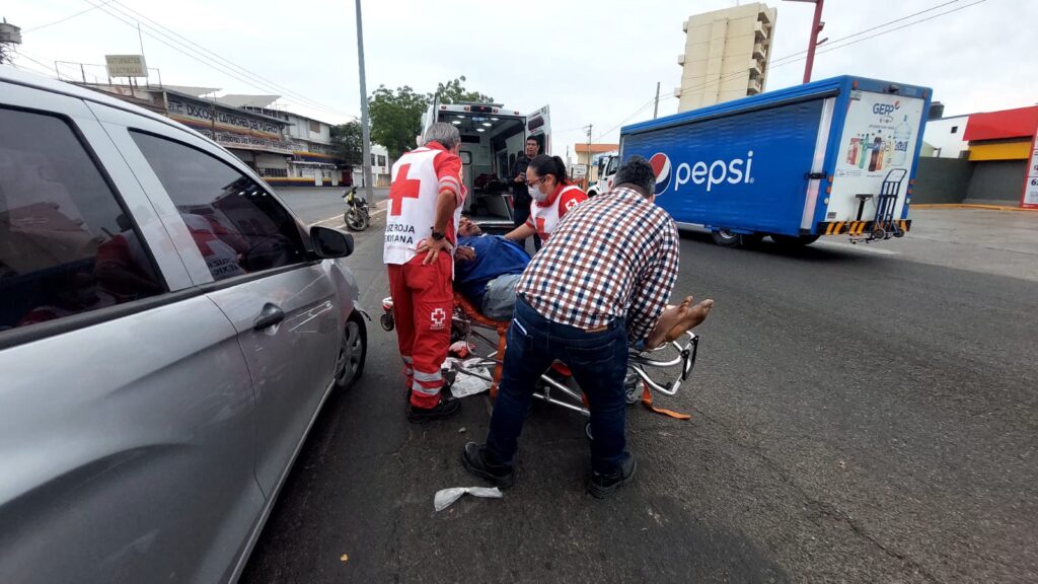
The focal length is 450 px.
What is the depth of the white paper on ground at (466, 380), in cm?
326.8
